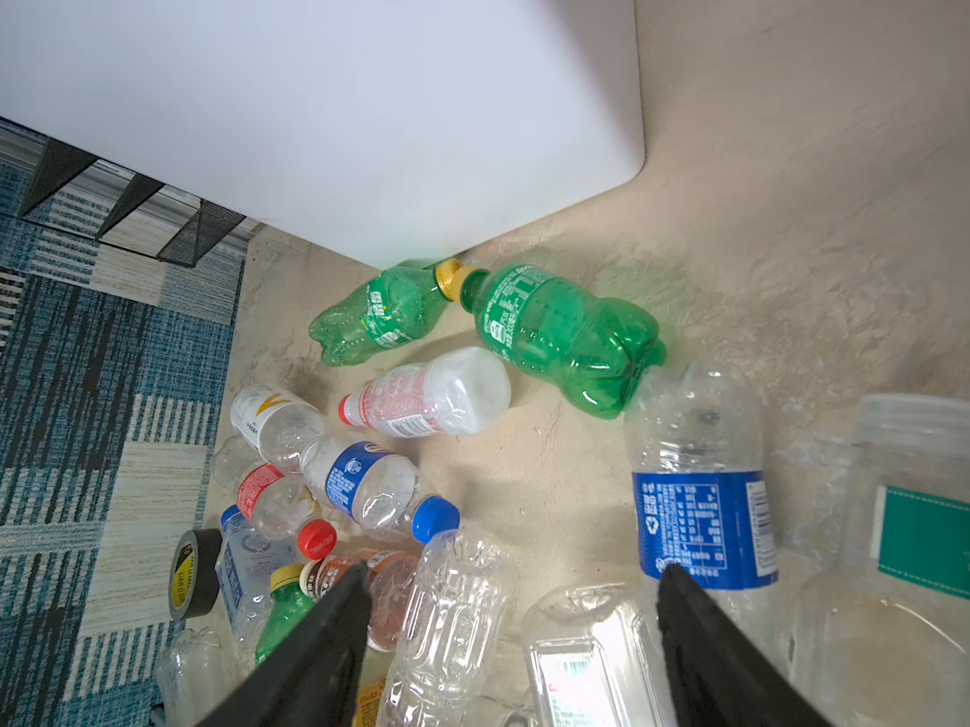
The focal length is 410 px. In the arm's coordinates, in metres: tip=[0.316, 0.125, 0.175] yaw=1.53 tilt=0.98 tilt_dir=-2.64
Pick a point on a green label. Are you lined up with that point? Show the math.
Green label: at (938, 538)
Where the gripper would land if it went straight down: (661, 552)
Gap right in the image ≈ 0.087 m
Gap up in the image ≈ 0.008 m
Image right, in the arm's axes = (cos(yaw), sin(yaw)) = (cos(1.53), sin(1.53)) = (0.041, 0.999)
Image up, in the arm's axes = (-sin(yaw), cos(yaw)) = (-0.999, 0.041)
Move = gap right * image right + gap up * image up = 0.087 * (0.041, 0.999) + 0.008 * (-0.999, 0.041) = (-0.004, 0.087) m
New position = tip + move = (0.316, 0.125) + (-0.004, 0.087) = (0.312, 0.212) m
Length of the move = sqrt((-0.004)^2 + 0.087^2) = 0.087 m
Lined up (within 0.02 m)? 0.087 >= 0.02, so no
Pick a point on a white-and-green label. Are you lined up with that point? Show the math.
White-and-green label: at (384, 329)
Where the gripper would land if it went straight down: (661, 552)
Gap right in the image ≈ -0.218 m
Gap up in the image ≈ 0.153 m
Image right, in the arm's axes = (cos(yaw), sin(yaw)) = (cos(1.53), sin(1.53)) = (0.041, 0.999)
Image up, in the arm's axes = (-sin(yaw), cos(yaw)) = (-0.999, 0.041)
Move = gap right * image right + gap up * image up = -0.218 * (0.041, 0.999) + 0.153 * (-0.999, 0.041) = (-0.162, -0.212) m
New position = tip + move = (0.316, 0.125) + (-0.162, -0.212) = (0.154, -0.087) m
Length of the move = sqrt((-0.162)^2 + (-0.212)^2) = 0.267 m
Lined up (within 0.02 m)? 0.267 >= 0.02, so no
